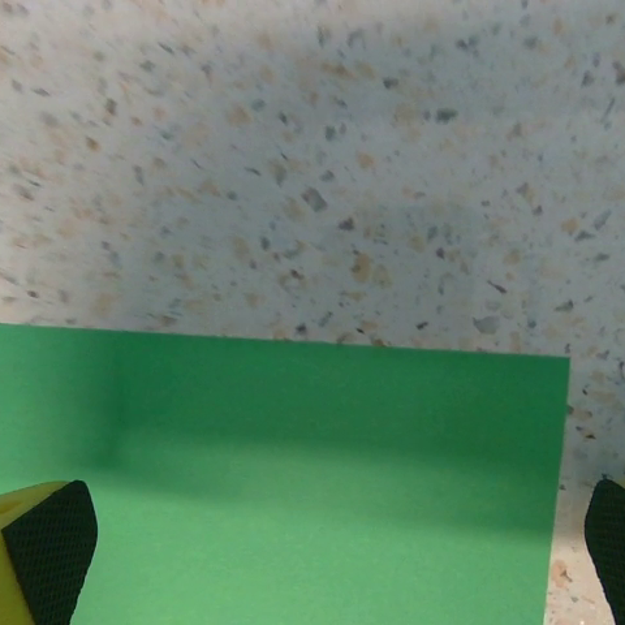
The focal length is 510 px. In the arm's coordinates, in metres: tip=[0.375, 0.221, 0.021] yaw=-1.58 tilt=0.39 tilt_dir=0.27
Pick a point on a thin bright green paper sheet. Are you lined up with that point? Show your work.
Thin bright green paper sheet: at (275, 482)
Going straight down, the gripper lands at: (344, 483)
Error right in the image ≈ -0.015 m
Error up in the image ≈ 0.000 m
Image right, in the arm's axes = (cos(yaw), sin(yaw)) = (cos(-1.58), sin(-1.58)) = (-0.009, -1.000)
Image up, in the arm's axes = (-sin(yaw), cos(yaw)) = (1.000, -0.009)
Move = error right × image right + error up × image up = -0.015 × (-0.009, -1.000) + 0.000 × (1.000, -0.009) = (0.000, 0.015) m
Target = tip + move = (0.375, 0.221) + (0.000, 0.015) = (0.375, 0.236) m
Distance to move = √(0.000² + 0.015²) = 0.015 m
Lined up (within 0.02 m)? 0.015 < 0.02, so yes
